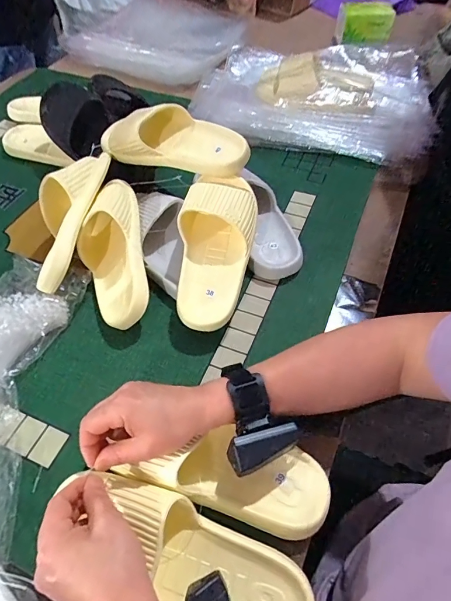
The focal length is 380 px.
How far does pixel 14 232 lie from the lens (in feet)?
2.070

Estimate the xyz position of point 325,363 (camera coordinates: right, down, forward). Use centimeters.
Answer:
(10.1, 6.4, 38.2)

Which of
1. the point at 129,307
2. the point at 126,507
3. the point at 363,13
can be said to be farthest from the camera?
the point at 363,13

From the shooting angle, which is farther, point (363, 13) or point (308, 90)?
point (363, 13)

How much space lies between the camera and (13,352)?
1.570 ft

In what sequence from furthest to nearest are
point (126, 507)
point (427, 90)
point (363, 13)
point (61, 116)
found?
point (363, 13) → point (427, 90) → point (61, 116) → point (126, 507)

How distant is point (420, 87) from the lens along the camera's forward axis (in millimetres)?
872

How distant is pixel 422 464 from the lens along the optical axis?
22.19 inches

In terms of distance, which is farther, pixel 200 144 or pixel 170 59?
pixel 170 59

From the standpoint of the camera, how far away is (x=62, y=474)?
0.418m

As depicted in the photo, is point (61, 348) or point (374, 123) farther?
point (374, 123)

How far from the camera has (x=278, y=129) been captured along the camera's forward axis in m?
0.735

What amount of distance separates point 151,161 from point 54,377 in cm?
34.7

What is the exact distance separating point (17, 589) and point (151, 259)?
399 millimetres

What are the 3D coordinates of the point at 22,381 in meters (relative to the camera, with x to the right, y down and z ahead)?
(-0.252, 0.101, 0.475)

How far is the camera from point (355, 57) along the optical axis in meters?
0.804

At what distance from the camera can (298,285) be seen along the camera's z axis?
56.9 cm

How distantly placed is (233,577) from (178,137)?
1.874ft

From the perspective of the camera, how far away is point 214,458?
0.409m

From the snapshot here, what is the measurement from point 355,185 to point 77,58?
0.794 meters

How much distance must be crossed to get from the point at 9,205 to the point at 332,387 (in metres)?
0.627

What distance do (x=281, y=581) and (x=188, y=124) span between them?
2.020 ft

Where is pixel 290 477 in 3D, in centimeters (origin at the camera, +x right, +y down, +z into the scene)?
(6.7, 18.2, 39.2)
